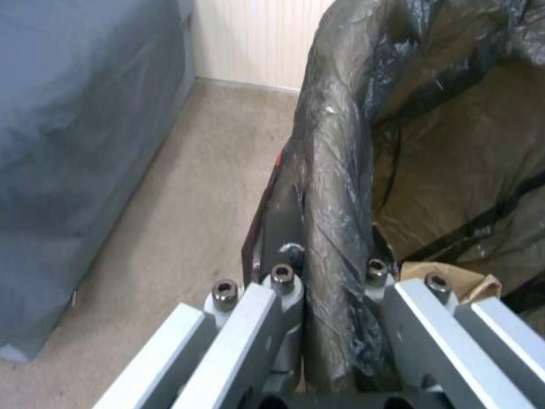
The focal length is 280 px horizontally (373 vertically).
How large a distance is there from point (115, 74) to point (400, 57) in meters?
0.549

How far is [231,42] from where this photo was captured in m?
0.929

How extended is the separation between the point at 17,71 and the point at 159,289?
35.4cm

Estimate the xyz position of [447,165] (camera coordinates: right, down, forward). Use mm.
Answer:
(137, -23, 224)

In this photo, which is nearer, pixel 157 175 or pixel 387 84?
pixel 387 84

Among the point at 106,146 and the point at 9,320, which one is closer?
the point at 9,320

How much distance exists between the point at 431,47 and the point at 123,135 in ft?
1.849

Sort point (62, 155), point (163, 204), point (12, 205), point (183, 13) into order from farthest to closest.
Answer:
1. point (183, 13)
2. point (163, 204)
3. point (62, 155)
4. point (12, 205)

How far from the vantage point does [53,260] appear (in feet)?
1.352

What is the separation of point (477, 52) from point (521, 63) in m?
0.028

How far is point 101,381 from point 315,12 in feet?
2.792

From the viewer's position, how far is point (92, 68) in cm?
48.1

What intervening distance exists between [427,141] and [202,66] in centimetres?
91.2

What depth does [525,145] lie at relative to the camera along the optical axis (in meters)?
0.201

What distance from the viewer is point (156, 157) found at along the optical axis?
0.800m

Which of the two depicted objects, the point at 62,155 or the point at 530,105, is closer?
the point at 530,105

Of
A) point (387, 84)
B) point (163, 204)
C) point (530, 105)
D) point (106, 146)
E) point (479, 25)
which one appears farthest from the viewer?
point (163, 204)

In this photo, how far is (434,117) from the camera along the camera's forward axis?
0.668 ft

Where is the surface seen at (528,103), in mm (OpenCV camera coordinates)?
(169, -50, 189)

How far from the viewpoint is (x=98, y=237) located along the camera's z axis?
578mm

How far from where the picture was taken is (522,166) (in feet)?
0.677

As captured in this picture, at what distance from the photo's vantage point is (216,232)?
65.7 centimetres

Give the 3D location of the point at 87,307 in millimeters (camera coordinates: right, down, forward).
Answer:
(-364, 153, 558)
